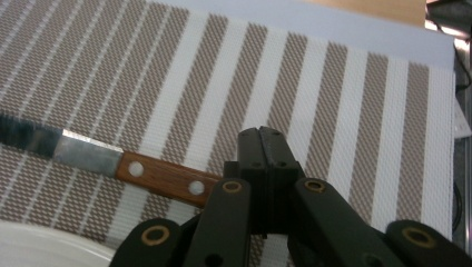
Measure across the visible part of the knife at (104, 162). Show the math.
Physical span ≈ 1.3 cm
Endpoints: (101, 173), (110, 146)
Span in the image = √((110 - 101)² + (173 - 146)²) = 28 px
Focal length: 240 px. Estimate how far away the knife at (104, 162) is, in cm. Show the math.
Depth = focal length · physical span / span in the image = 240 · 1.3 / 28 = 11.1 cm
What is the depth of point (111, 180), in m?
0.111
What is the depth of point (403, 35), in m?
0.136
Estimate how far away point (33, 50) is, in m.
0.128
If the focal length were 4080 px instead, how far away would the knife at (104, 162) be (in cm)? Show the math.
Depth = focal length · physical span / span in the image = 4080 · 1.3 / 28 = 189.4 cm
